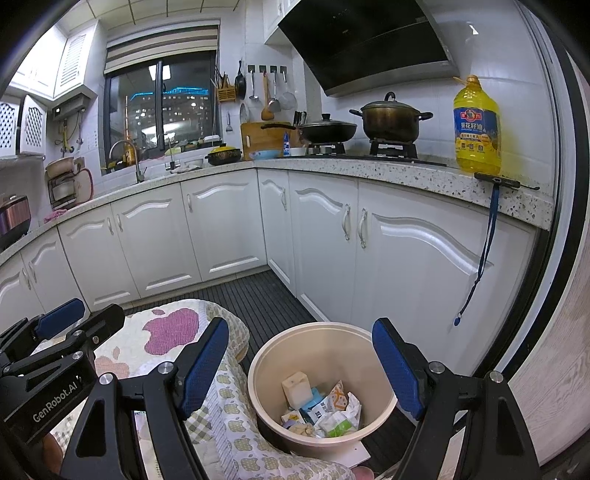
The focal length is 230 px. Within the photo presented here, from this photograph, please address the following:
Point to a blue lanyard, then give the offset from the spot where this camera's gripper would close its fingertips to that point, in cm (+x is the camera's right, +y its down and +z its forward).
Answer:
(485, 252), offset (28.8, -5.2, 13.1)

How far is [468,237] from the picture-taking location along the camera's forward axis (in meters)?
0.31

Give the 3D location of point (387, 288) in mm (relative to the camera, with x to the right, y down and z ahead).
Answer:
(232, 68, 548)

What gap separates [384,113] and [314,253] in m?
0.59

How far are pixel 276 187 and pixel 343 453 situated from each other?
1079 millimetres

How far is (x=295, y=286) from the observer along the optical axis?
3.824 ft

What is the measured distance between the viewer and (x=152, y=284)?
1250 mm

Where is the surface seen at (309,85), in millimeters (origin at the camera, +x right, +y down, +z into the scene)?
(90, -1261, 1270)

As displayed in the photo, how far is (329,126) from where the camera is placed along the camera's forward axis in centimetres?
93.5

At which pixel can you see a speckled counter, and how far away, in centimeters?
(369,163), 45.6 centimeters

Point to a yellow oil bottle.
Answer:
(478,129)

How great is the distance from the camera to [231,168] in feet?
3.92

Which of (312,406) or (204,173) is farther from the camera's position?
(204,173)

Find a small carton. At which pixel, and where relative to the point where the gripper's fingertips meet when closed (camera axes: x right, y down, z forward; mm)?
(296, 387), offset (-3, 247, 333)

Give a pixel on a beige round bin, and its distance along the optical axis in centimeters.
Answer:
(258, 373), 37.7 centimeters

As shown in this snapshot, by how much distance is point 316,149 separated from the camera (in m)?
0.89

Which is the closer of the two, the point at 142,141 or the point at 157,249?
the point at 157,249

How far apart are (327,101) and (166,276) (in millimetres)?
1602

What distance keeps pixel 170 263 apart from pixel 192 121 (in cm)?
120.6

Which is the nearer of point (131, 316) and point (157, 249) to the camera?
point (131, 316)

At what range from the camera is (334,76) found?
98.1 centimetres

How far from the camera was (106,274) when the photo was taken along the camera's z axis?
1.07 m
